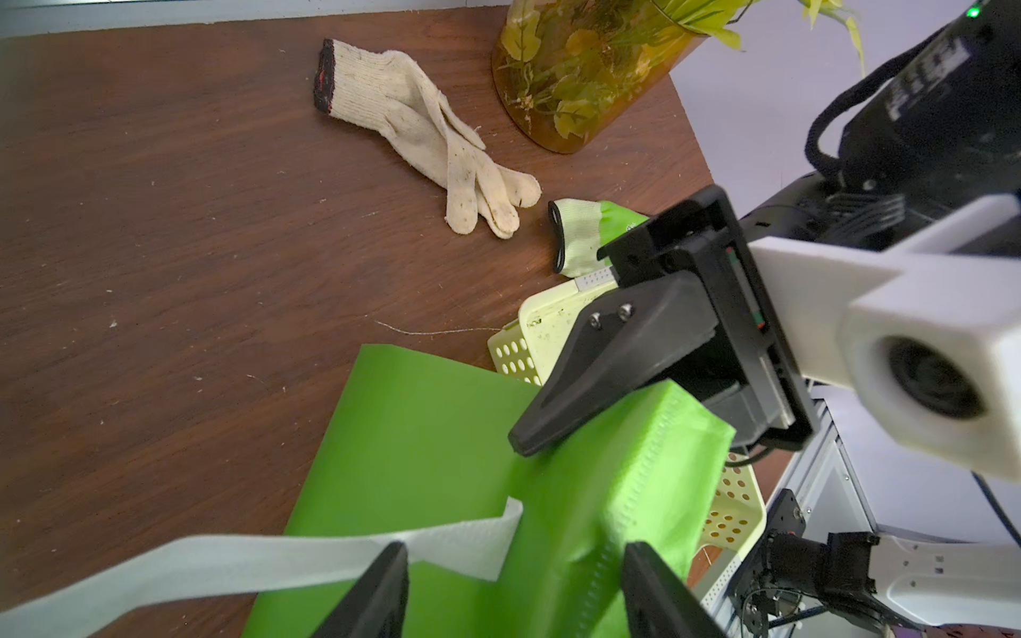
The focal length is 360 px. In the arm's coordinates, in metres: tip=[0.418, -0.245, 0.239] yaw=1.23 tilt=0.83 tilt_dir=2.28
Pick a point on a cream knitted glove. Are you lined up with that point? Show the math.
Cream knitted glove: pixel (419, 127)
Going straight down, the gripper lands at: (479, 528)
Offset right in the image ≈ 0.011 m (measured parallel to the ground, though from here the point appears left of the landing spot)
Offset up in the image ≈ 0.281 m
Image right, in the arm's axes = (cos(yaw), sin(yaw)) = (cos(1.23), sin(1.23)) = (0.334, 0.942)
Image up, in the arm's axes = (-sin(yaw), cos(yaw)) = (-0.942, 0.334)
Move = offset right · image right + offset up · image up = 0.011 · (0.334, 0.942) + 0.281 · (-0.942, 0.334) = (-0.261, 0.104) m
Goal = tip + move = (0.418, -0.245) + (-0.261, 0.104) = (0.157, -0.141) m
Distance to move = √((-0.261)² + 0.104²) = 0.281 m
Lined up (within 0.02 m)? 0.281 ≥ 0.02, so no
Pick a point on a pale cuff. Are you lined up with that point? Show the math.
Pale cuff: pixel (585, 231)
Going straight down, the gripper lands at: (479, 528)
Offset right in the image ≈ 0.199 m
Offset up in the image ≈ 0.231 m
Image right, in the arm's axes = (cos(yaw), sin(yaw)) = (cos(1.23), sin(1.23)) = (0.334, 0.942)
Image up, in the arm's axes = (-sin(yaw), cos(yaw)) = (-0.942, 0.334)
Move = offset right · image right + offset up · image up = 0.199 · (0.334, 0.942) + 0.231 · (-0.942, 0.334) = (-0.151, 0.265) m
Goal = tip + move = (0.418, -0.245) + (-0.151, 0.265) = (0.267, 0.020) m
Distance to move = √((-0.151)² + 0.265²) = 0.305 m
Lined up (within 0.02 m)? 0.305 ≥ 0.02, so no
